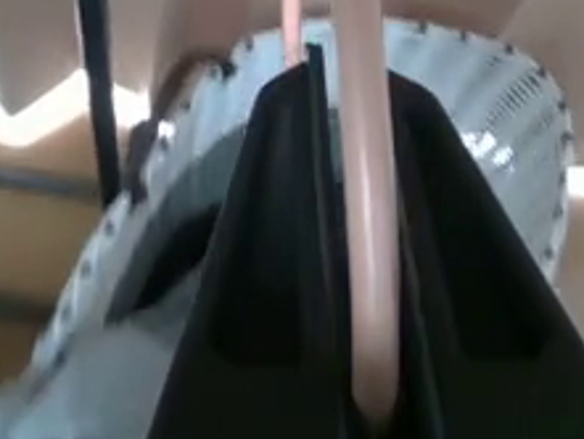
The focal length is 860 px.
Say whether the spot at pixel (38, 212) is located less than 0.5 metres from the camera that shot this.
No.
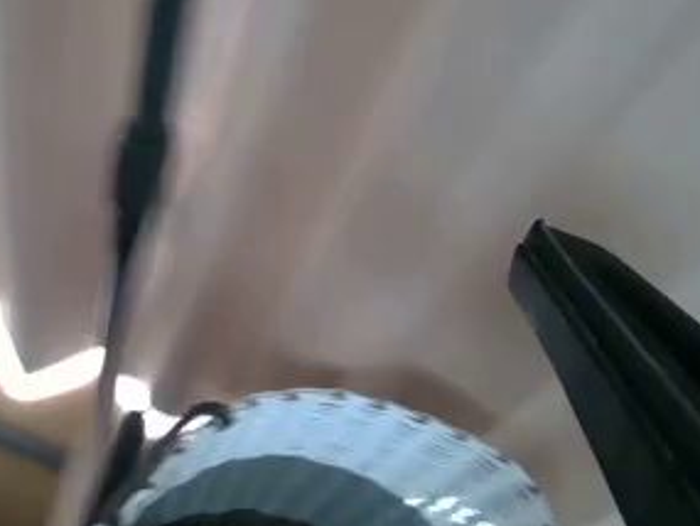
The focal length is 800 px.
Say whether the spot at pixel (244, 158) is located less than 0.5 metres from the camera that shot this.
No.
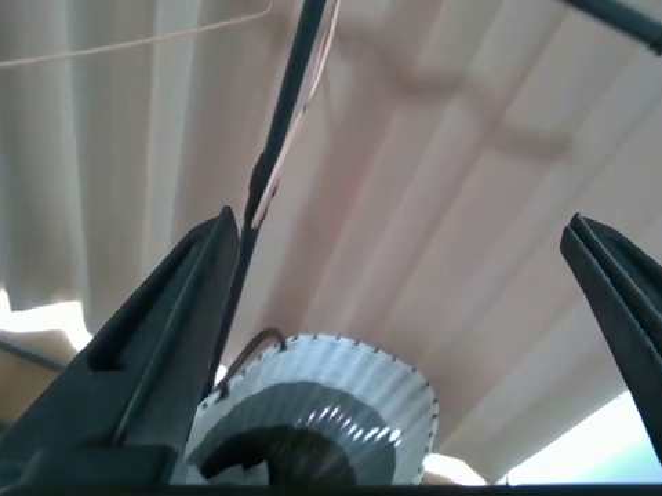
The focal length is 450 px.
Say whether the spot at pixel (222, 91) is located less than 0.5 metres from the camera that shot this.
No.
